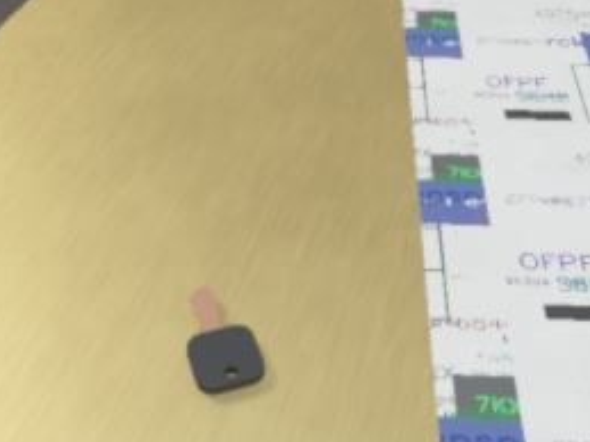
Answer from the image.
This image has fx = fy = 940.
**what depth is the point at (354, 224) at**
13.3 in

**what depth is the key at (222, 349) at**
11.5 in

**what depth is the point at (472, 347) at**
11.7 in

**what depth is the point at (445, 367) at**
11.5 in

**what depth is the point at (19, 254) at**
12.8 in

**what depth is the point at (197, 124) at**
14.9 in

